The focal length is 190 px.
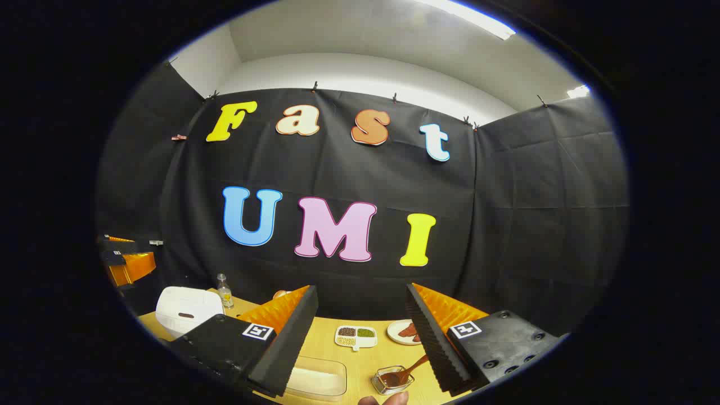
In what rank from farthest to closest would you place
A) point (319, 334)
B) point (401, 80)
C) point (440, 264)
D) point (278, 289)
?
1. point (401, 80)
2. point (440, 264)
3. point (278, 289)
4. point (319, 334)

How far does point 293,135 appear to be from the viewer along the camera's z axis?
2.713 ft

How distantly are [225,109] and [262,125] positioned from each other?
12.84 inches

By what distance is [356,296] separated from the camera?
0.788 metres

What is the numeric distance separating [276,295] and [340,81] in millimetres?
1418

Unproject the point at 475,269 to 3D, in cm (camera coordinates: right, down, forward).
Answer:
(64.8, 40.5, 81.1)

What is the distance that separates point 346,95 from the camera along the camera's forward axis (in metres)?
0.892

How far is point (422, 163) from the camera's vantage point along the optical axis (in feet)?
3.010

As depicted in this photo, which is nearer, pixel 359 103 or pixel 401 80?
pixel 359 103

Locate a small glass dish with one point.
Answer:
[392, 381]

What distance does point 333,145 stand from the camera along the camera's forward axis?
0.843 meters

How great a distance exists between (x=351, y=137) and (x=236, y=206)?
706 mm

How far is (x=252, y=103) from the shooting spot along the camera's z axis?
75.6 centimetres

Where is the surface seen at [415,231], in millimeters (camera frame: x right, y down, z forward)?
(275, 141, 866)

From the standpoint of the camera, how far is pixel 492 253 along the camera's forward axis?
0.743 meters

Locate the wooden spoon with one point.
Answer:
(419, 363)

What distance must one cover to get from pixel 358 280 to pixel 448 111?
1.413m

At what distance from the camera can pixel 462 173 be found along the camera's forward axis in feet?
3.127

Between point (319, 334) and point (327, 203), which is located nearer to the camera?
point (319, 334)
